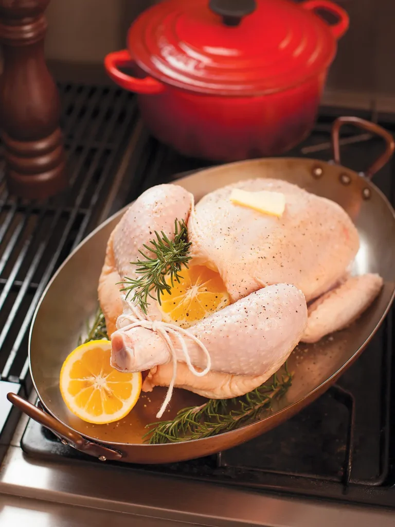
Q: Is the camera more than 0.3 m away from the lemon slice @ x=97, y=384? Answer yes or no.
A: yes
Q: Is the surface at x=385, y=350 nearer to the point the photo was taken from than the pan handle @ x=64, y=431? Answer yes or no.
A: no
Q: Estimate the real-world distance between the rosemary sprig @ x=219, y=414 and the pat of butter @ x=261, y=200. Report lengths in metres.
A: 0.185 m
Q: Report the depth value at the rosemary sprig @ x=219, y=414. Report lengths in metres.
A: 0.723 m
